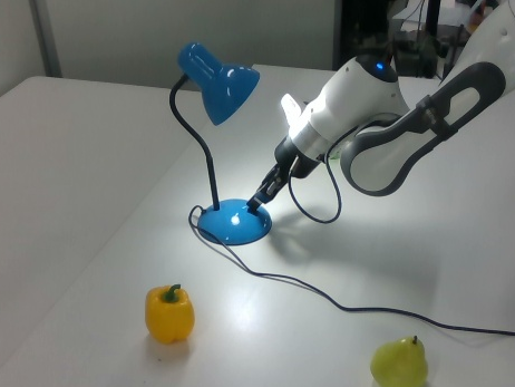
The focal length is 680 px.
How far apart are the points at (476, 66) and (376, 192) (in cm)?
22.2
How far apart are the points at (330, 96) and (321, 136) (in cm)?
6.6
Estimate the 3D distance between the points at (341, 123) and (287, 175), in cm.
14.2
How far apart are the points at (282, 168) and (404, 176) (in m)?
0.232
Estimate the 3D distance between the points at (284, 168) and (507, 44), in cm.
40.0
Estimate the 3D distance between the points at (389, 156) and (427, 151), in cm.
5.3
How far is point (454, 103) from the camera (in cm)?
91.7
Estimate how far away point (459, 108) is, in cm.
91.8
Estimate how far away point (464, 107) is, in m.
0.917
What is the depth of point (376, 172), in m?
0.981
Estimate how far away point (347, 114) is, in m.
1.041
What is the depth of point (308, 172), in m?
1.148
